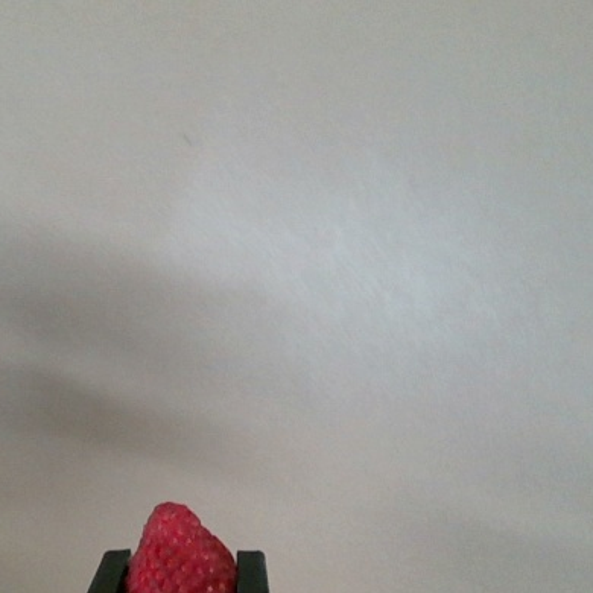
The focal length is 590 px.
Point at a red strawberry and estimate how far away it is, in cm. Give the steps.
Pixel: (180, 586)
Endpoints: (126, 585), (234, 585)
Span in the image = 234 - 126 = 108 px
Real span ≈ 2.5 cm
Distance from the camera = focal length * real span / span in the image = 590 * 2.5 / 108 = 13.7 cm
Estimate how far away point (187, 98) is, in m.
0.293
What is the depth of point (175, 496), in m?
0.330
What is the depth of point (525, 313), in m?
0.311
